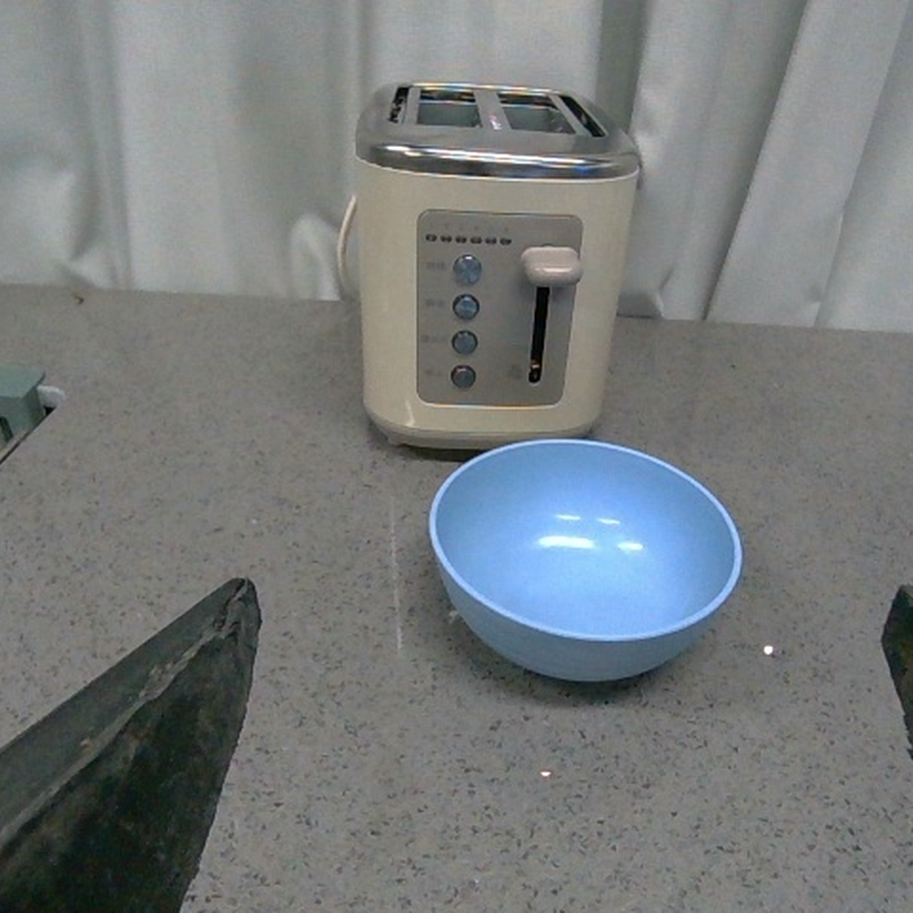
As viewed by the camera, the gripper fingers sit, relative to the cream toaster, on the right.
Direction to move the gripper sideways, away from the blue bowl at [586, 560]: left.
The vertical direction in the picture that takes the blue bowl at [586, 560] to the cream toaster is up.
